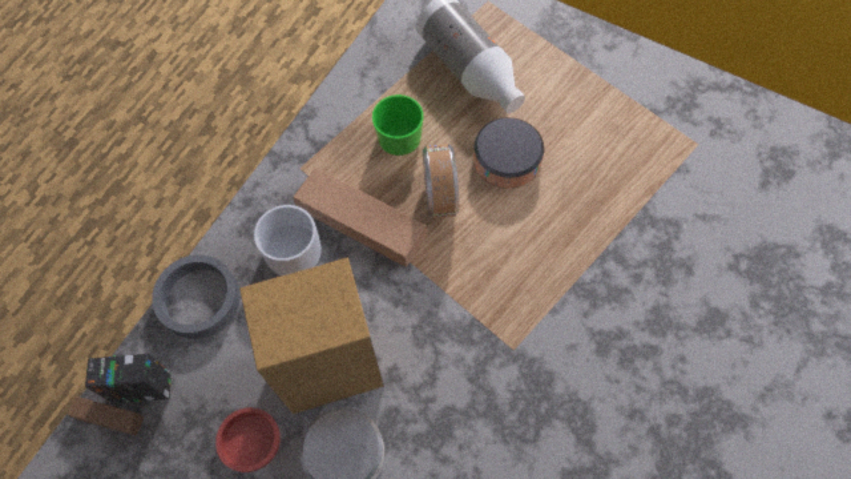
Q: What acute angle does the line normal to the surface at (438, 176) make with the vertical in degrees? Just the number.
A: 21
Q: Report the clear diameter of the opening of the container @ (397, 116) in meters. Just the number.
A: 0.058
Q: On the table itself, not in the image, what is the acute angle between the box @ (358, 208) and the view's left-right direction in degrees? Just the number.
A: 30
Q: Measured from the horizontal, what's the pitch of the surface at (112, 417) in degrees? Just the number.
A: 0
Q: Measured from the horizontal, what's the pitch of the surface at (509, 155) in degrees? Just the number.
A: 0
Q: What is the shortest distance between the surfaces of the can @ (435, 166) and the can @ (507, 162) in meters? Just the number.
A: 0.029
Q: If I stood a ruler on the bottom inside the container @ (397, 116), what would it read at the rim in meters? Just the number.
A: 0.042
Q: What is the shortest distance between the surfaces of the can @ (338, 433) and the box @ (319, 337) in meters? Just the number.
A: 0.014
